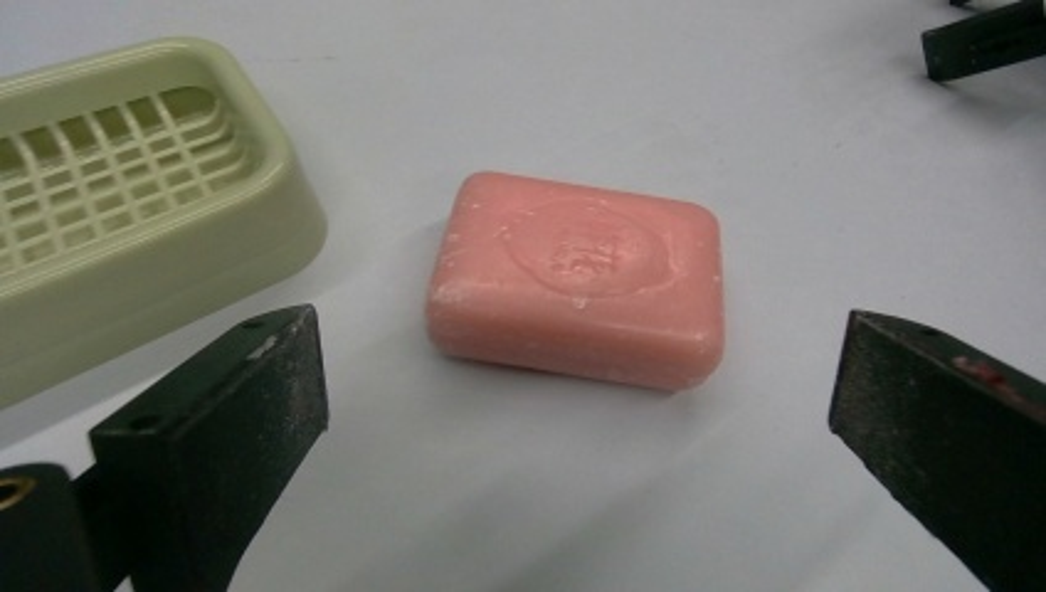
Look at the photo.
To hold on to the cream slotted soap dish seen at (117, 129) with a single half-width crop, which side should I cut away, right or left?
A: left B: right

B

In which direction, left or right, would the cream slotted soap dish seen at (117, 129) travel across the frame if it were taken away from the middle?
A: right B: left

B

